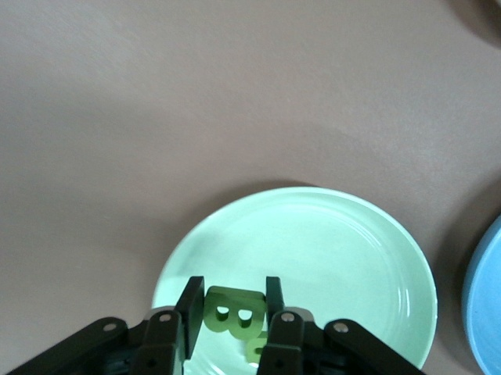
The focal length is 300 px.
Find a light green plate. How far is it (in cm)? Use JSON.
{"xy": [345, 261], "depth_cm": 22.6}
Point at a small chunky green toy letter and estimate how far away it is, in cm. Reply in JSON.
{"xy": [227, 304], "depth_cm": 14.8}
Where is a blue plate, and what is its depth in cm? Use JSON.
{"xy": [482, 281], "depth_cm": 22.9}
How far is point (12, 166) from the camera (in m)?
0.21
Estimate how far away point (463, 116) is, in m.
0.21
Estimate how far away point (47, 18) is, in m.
0.19
